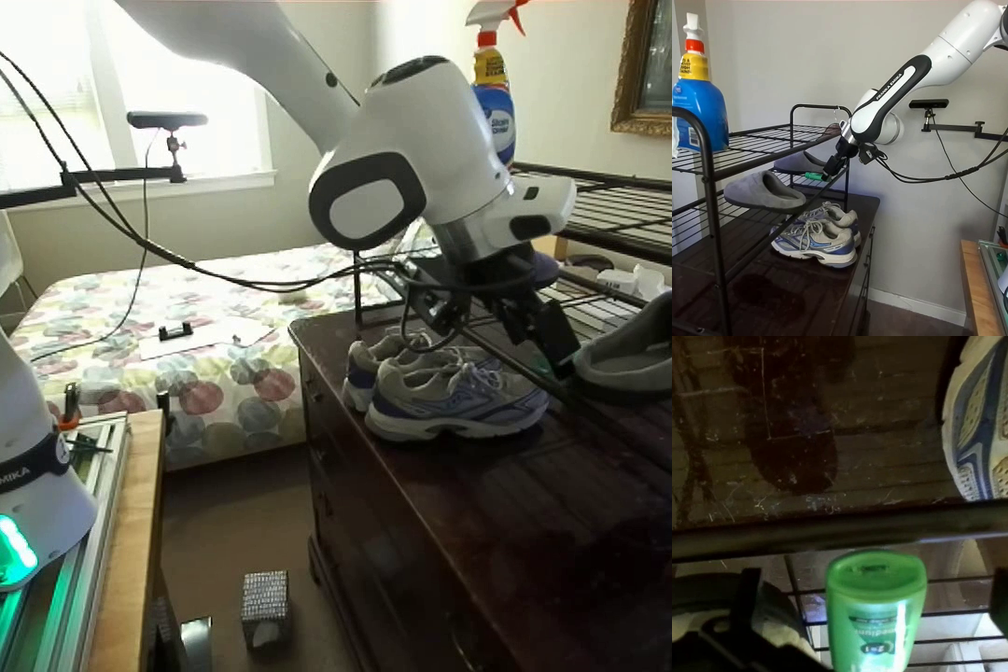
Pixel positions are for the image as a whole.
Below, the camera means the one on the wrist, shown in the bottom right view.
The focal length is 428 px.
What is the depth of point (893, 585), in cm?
17.8
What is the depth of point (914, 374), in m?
0.277
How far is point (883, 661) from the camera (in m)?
0.204
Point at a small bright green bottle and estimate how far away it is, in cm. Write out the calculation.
Position in the image: (875, 619)
Edge pixels: (827, 616), (920, 616)
Span in pixels = 920 - 827 = 93 px
Actual span: about 4.2 cm
Distance = focal length * actual span / span in pixels = 428 * 4.2 / 93 = 19.3 cm
